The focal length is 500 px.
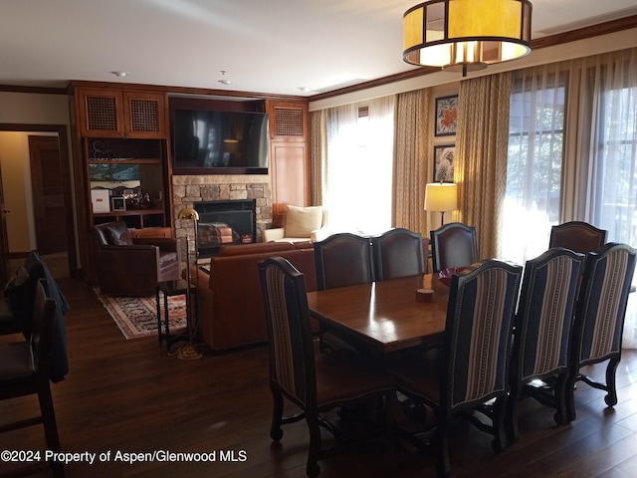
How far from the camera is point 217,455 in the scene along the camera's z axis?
2639mm

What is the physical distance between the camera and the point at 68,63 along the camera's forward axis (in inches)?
203

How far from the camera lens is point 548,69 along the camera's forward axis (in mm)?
4527

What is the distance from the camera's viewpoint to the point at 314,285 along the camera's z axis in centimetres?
432

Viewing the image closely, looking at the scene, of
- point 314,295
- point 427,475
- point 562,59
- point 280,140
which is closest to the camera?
point 427,475

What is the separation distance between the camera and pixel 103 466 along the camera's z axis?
8.35ft

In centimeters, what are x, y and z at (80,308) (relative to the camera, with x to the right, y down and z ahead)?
(-259, 75, 544)

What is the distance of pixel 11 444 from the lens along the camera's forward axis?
2.74m

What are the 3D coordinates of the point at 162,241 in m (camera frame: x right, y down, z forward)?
(-2.01, 0.03, 6.44)

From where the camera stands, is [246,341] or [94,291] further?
[94,291]

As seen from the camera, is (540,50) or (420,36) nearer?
(420,36)

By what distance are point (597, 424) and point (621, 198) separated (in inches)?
79.8

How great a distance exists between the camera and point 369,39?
14.4 feet

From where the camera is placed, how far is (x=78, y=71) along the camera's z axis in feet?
18.3

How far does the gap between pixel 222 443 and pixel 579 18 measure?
3934mm

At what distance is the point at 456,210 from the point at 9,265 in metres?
6.57

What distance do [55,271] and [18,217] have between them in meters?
1.80

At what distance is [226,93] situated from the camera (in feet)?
23.4

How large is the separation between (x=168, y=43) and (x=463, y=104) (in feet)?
9.84

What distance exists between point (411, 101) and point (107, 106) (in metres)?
3.82

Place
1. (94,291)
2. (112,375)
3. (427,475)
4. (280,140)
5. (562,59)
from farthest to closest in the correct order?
1. (280,140)
2. (94,291)
3. (562,59)
4. (112,375)
5. (427,475)

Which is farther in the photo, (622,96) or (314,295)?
(622,96)

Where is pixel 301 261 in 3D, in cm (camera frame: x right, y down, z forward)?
(-14, 19, 414)
